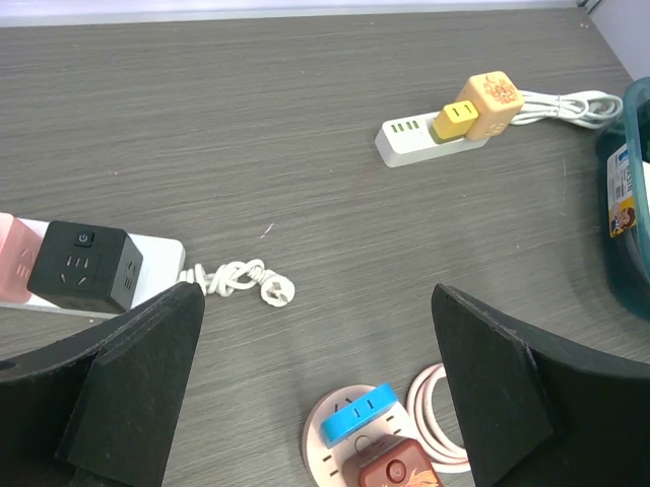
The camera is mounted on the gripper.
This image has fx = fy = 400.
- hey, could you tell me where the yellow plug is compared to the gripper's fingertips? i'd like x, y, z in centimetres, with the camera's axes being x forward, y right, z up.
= 30.8, 15.5, 16.3
